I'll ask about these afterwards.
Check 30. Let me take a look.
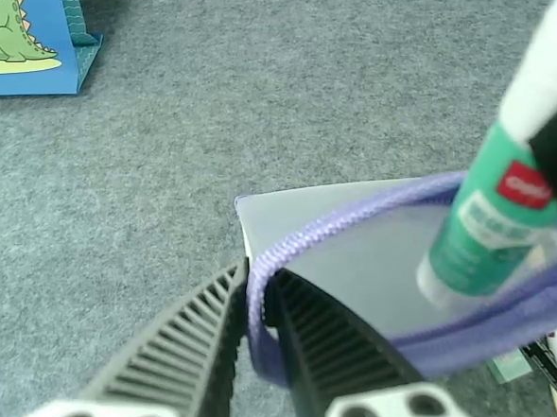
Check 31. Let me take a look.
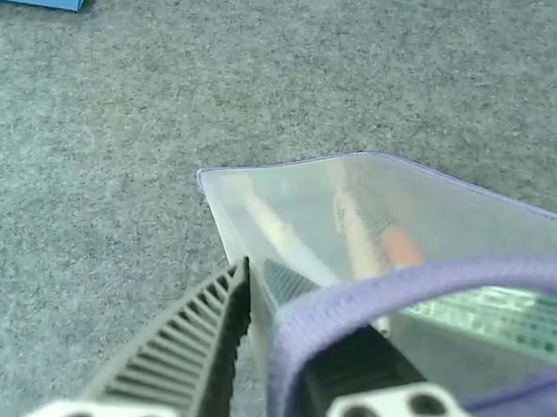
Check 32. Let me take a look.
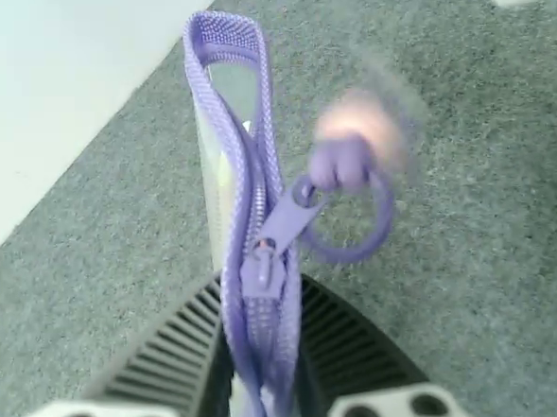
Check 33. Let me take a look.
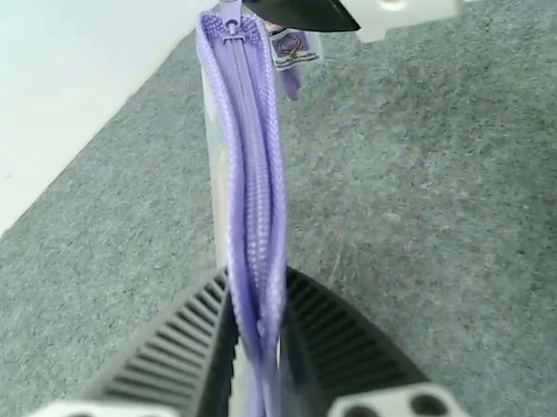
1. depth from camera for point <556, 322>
24.3 cm
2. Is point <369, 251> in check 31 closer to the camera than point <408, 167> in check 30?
Yes
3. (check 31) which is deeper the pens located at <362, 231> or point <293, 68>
Point <293, 68>
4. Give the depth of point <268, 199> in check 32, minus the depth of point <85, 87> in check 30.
-30.0 cm
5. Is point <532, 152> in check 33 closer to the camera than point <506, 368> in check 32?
No
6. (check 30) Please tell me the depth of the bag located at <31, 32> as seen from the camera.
37.6 cm
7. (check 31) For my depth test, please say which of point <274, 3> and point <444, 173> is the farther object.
Point <274, 3>
